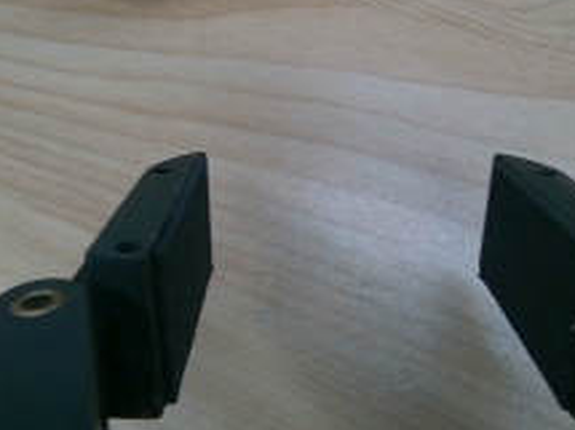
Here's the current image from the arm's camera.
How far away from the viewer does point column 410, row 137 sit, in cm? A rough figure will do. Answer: roughly 13 centimeters
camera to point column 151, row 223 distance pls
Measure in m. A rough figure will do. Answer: roughly 0.08 meters
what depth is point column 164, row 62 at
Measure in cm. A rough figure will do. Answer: roughly 15 centimeters
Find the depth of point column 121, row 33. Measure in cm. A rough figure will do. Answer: roughly 16 centimeters
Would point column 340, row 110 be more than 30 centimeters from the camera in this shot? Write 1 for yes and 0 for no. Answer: 0
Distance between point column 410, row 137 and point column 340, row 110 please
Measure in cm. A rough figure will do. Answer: roughly 2 centimeters
